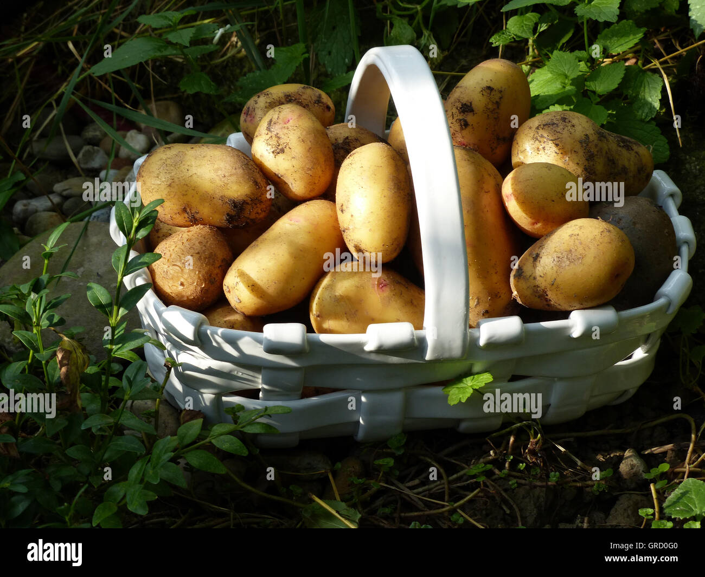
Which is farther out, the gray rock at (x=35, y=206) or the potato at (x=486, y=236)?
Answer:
the gray rock
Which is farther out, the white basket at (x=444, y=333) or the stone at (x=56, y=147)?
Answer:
the stone
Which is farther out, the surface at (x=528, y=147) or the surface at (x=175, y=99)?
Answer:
the surface at (x=175, y=99)
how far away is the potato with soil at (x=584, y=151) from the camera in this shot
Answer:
around 64.9cm
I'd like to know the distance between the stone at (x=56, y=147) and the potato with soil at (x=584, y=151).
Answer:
around 48.4cm
